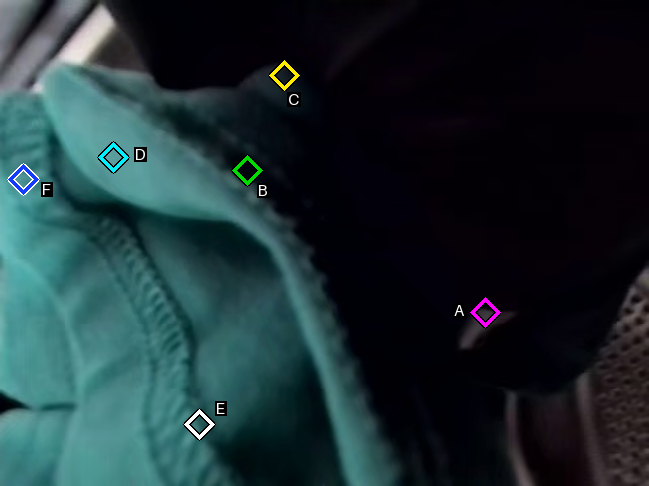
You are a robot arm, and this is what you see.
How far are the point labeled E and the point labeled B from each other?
~3.5 cm
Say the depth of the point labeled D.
~4.4 cm
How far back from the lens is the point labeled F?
~4.5 cm
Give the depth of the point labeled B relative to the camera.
~4.6 cm
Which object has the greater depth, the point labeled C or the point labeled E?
The point labeled C
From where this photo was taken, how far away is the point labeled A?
~6.2 cm
